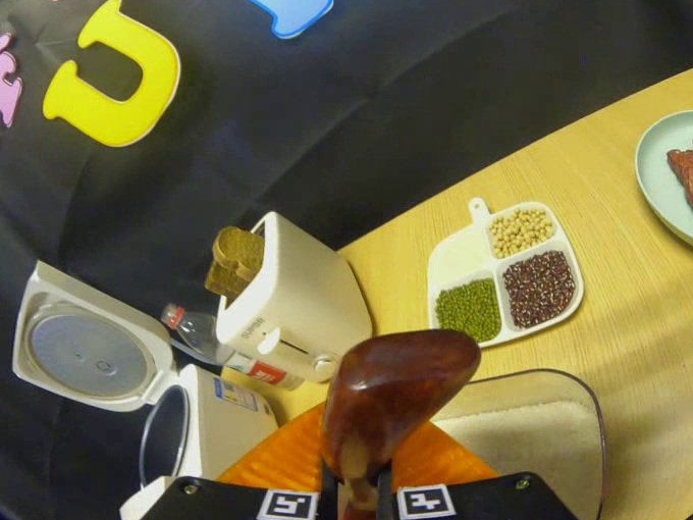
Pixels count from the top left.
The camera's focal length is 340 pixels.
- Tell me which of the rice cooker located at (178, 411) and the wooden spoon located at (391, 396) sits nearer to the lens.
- Going with the wooden spoon.
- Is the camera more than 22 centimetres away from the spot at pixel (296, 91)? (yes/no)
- Yes.
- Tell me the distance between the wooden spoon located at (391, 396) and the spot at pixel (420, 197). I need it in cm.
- I'd say 51.6 centimetres.
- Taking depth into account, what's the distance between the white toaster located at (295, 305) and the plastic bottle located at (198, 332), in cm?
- Straight line: 13.8 centimetres.
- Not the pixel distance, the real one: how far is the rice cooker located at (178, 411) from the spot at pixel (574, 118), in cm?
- 71.9 centimetres or so.
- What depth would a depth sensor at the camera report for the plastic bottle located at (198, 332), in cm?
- Estimated at 34.9 centimetres.
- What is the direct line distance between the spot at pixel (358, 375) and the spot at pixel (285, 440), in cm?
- Roughly 6.3 centimetres in a straight line.
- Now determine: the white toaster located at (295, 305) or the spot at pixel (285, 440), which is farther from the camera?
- The white toaster located at (295, 305), by depth.
